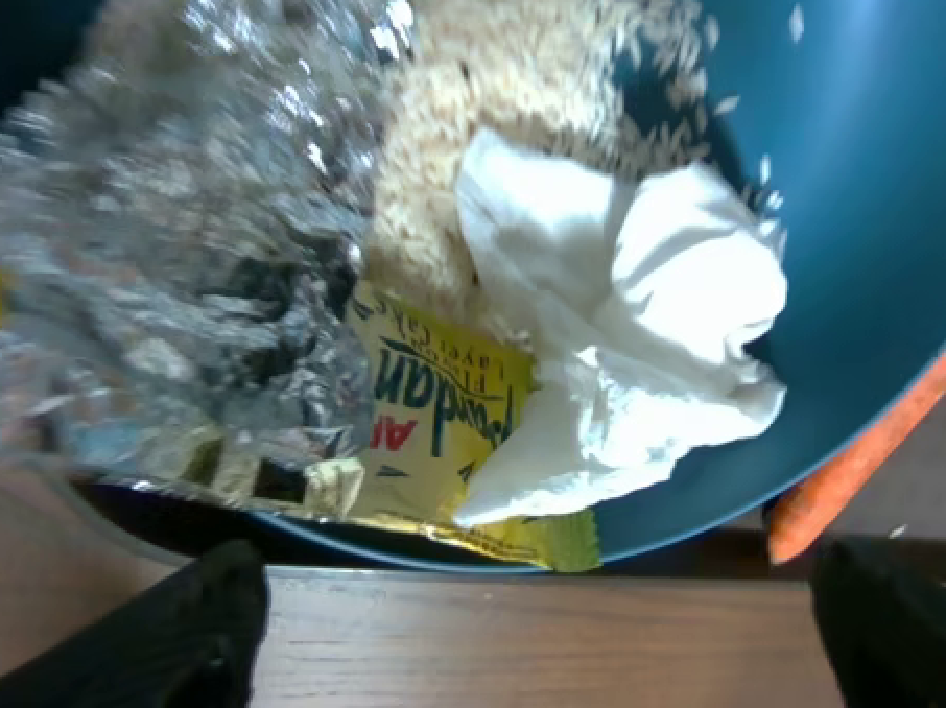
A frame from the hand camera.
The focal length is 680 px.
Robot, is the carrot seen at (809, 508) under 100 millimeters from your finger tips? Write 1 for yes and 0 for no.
0
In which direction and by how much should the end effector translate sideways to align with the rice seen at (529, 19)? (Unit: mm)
Left: 2 millimeters
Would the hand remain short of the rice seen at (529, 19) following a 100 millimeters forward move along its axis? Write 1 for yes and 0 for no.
0
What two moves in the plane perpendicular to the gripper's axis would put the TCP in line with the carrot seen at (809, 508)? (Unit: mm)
Right: 90 millimeters, then down: 80 millimeters
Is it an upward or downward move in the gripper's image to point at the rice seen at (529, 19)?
Up
